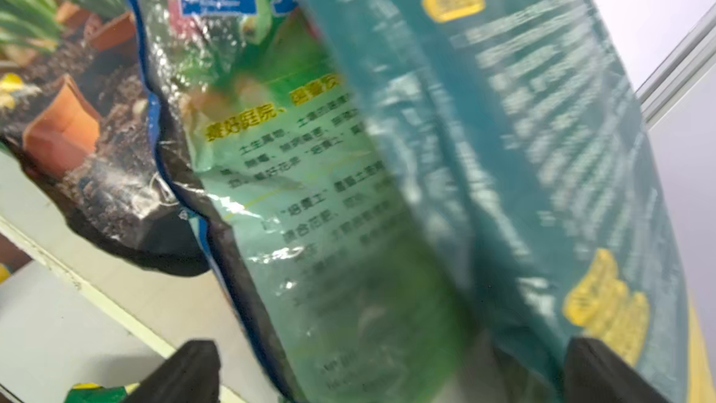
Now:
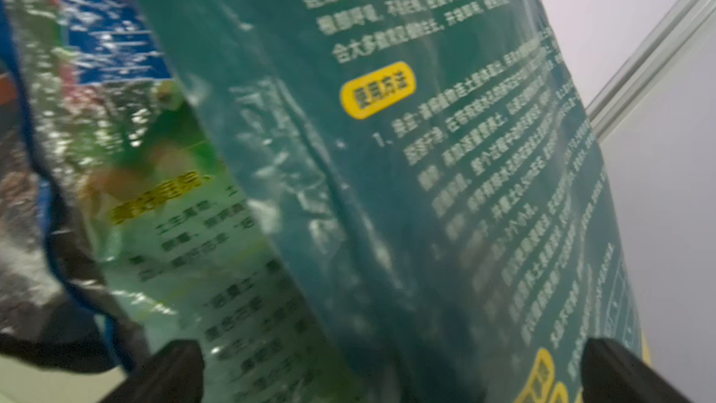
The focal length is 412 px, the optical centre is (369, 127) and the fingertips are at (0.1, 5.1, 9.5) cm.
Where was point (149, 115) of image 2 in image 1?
[237, 46]
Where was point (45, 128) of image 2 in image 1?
[156, 52]
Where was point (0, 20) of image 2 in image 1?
out of view
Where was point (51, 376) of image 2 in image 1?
[150, 277]
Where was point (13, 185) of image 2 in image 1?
[120, 115]
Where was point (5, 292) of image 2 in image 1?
[114, 204]
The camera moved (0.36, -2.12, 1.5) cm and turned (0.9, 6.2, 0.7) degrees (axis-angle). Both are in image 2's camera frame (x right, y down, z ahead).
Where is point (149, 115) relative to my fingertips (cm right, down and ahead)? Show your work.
In image 1: (237, 46)
Lens distortion: small, but non-square pixels can throw off triangulation
Estimated depth ≈ 13.2 cm
Right of the camera = (x − centre x) × depth ÷ focal length = (149 − 369) × 13.2 ÷ 412 = -7.0 cm
Down from the camera = (y − centre y) × depth ÷ focal length = (115 − 127) × 13.2 ÷ 412 = -0.4 cm
From the fingertips = (right, down, depth) − fingertips = (-7.0, -0.4, 13.2) − (0.1, 5.1, 9.5) = (-7.1, -5.5, 3.7) cm
If I closed now, would that point be between the fingertips? no
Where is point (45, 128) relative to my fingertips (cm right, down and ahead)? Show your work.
In image 1: (156, 52)
Lens distortion: small, but non-square pixels can throw off triangulation
Estimated depth ≈ 11.7 cm
Right of the camera = (x − centre x) × depth ÷ focal length = (45 − 369) × 11.7 ÷ 412 = -9.2 cm
Down from the camera = (y − centre y) × depth ÷ focal length = (128 − 127) × 11.7 ÷ 412 = 0.0 cm
From the fingertips = (right, down, depth) − fingertips = (-9.2, 0.0, 11.7) − (0.1, 5.1, 9.5) = (-9.3, -5.1, 2.2) cm
If I closed now, would that point be between the fingertips? no
